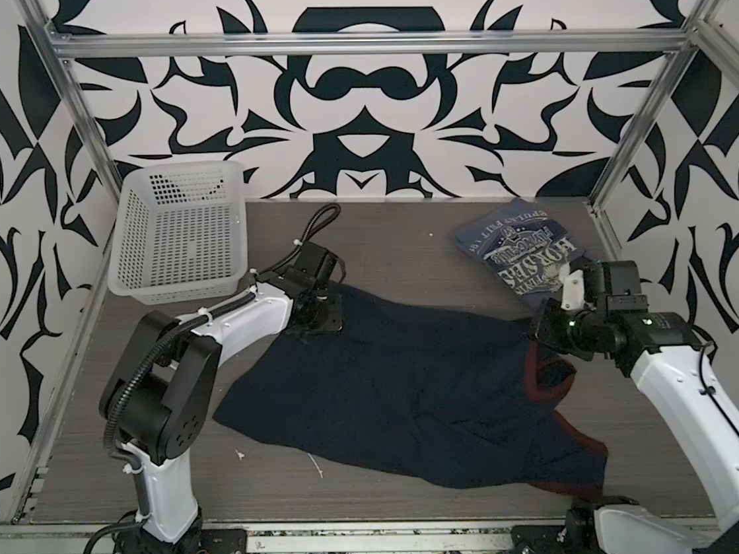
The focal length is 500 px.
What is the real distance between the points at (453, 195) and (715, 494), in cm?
91.5
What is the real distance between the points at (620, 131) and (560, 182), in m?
0.171
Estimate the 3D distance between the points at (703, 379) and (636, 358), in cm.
6.2
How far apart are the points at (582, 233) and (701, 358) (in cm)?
74.5
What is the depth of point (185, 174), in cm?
117.2
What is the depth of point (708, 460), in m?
0.461
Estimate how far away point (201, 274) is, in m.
1.091
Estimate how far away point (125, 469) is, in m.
0.532
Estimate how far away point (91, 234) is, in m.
1.150
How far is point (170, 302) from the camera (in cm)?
101.0
